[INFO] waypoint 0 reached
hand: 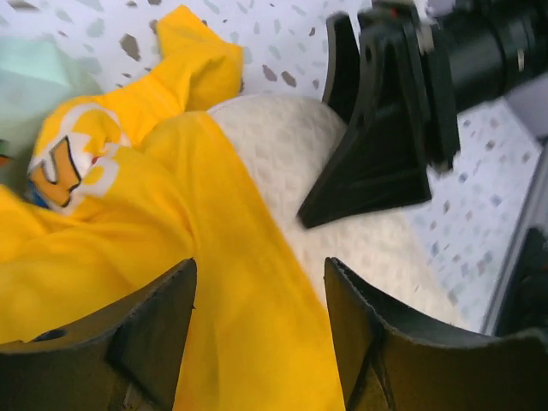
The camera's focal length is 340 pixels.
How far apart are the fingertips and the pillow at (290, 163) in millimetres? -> 84 millimeters.
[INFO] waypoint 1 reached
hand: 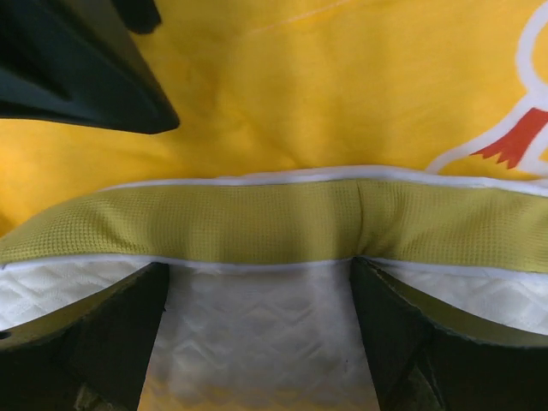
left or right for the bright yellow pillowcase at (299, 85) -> Right.
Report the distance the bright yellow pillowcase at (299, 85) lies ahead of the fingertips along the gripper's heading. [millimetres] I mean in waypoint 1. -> 49 millimeters.
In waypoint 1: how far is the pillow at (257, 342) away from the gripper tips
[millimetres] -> 33 millimeters.
